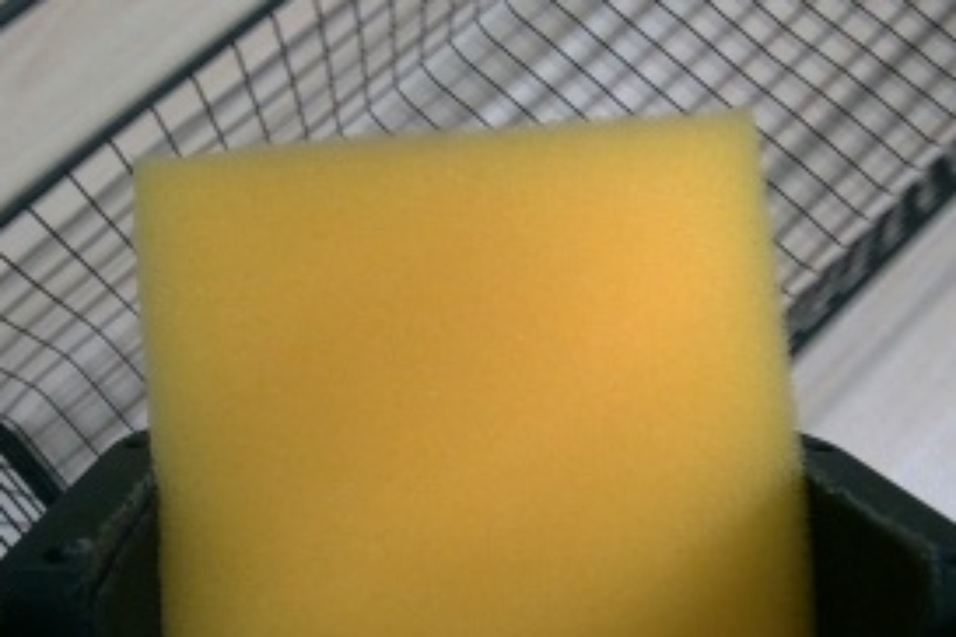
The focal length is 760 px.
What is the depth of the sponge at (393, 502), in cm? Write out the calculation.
True span ~ 6.4 cm
Opposite edges: (162, 519), (801, 473)
Span in the image = sqrt((801 - 162)**2 + (519 - 473)**2) = 641 px
Depth = focal length * true span / span in the image = 760 * 6.4 / 641 = 7.6 cm
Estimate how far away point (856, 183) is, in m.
0.255
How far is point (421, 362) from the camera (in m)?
0.071
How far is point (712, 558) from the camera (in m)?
0.073
